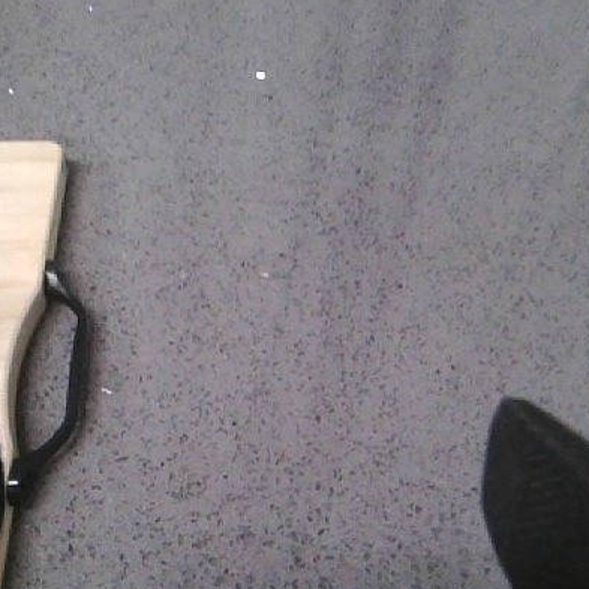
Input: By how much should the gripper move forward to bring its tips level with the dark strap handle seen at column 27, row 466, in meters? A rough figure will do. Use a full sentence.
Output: The approach-axis offset between the TCP and the dark strap handle seen at column 27, row 466 is 0.14 meters.
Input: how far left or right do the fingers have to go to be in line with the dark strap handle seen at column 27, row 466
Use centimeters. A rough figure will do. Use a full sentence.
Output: The lateral move that lines the hand up with the dark strap handle seen at column 27, row 466 is 8 centimeters left.
